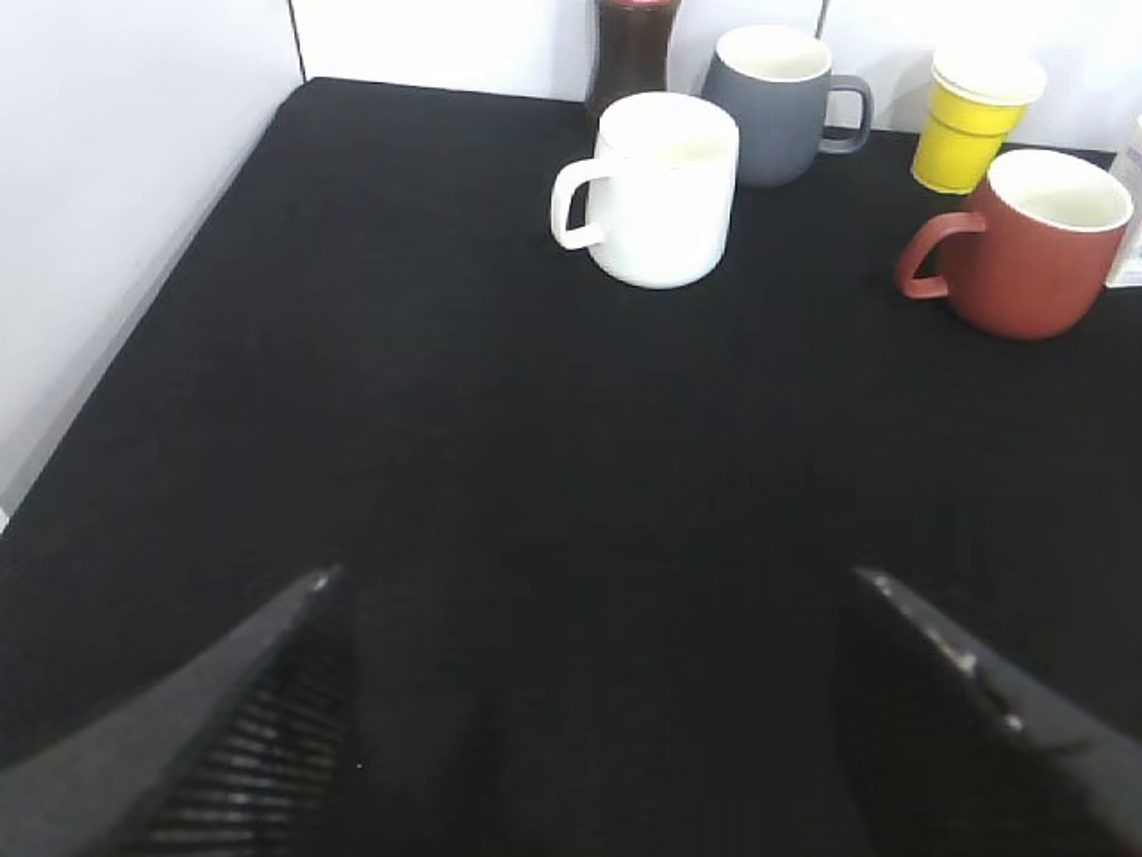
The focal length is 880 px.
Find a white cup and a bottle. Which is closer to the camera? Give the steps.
White cup: pixel (661, 174), depth: about 46.3 cm
Bottle: pixel (636, 27), depth: about 56.8 cm
Compare the depths: 46.3 < 56.8
Closer to the camera: white cup
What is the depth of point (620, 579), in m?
0.37
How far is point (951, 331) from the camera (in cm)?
50.1
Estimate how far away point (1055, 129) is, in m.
0.65
